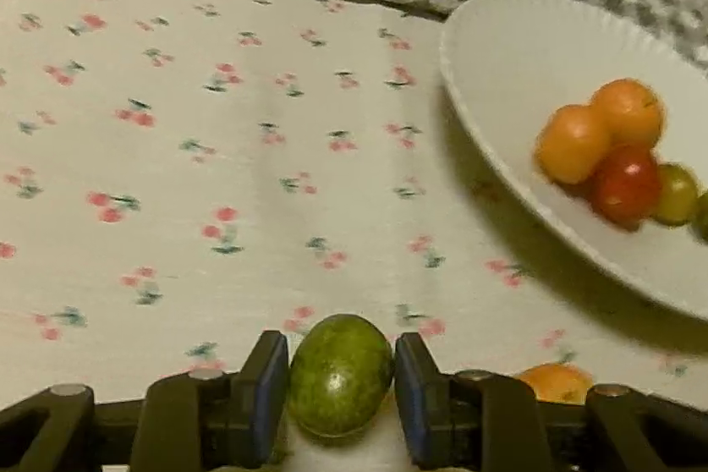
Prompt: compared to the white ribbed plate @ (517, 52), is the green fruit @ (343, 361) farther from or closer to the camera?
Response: Closer.

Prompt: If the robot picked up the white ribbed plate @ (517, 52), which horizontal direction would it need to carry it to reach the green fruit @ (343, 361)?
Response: Left.

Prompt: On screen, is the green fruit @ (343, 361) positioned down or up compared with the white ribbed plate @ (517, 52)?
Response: Down.

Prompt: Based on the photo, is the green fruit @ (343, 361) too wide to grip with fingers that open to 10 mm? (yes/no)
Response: Yes.

